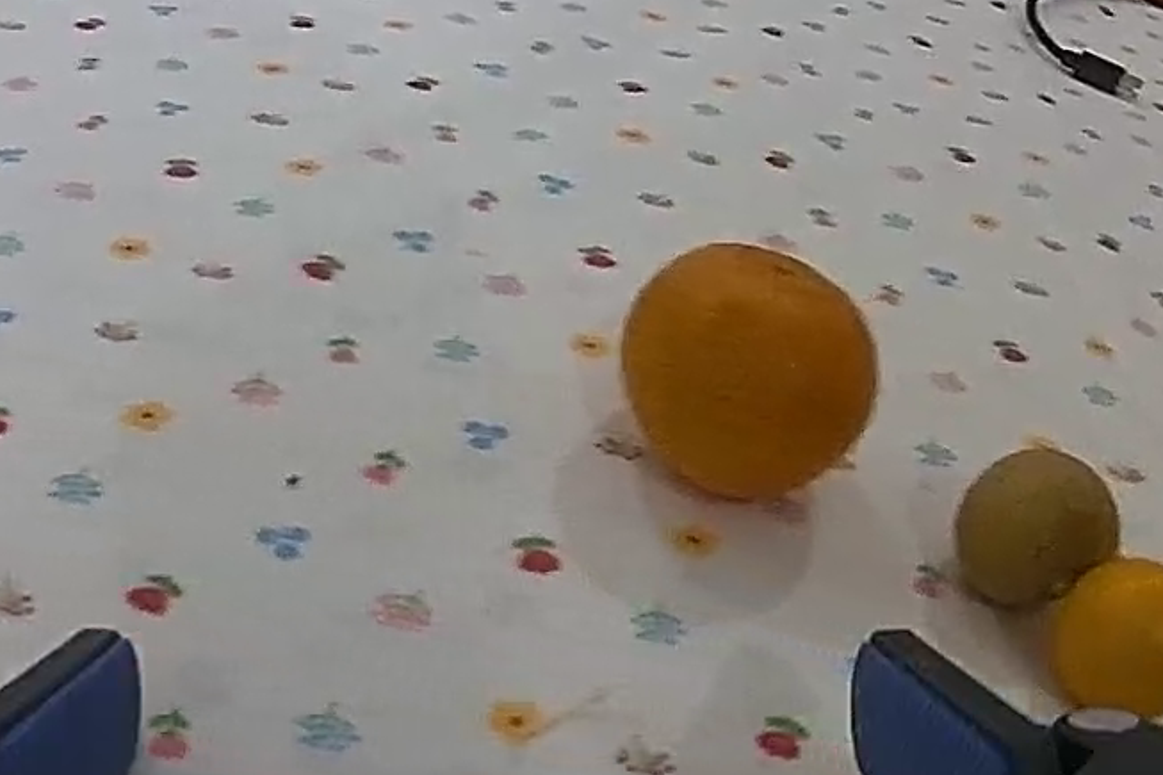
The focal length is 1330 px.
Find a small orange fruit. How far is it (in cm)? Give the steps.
Position in the image: (748, 364)
Edge pixels: (652, 277), (836, 460)
Size in the image = sqrt((836 - 652)^2 + (460 - 277)^2) = 260 px
True size: about 4.1 cm
Depth = focal length * true size / size in the image = 1330 * 4.1 / 260 = 21.0 cm
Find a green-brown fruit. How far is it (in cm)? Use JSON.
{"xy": [1035, 517], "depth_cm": 19.2}
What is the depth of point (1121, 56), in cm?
44.1
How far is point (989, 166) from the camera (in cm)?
33.4
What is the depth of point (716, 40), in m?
0.38
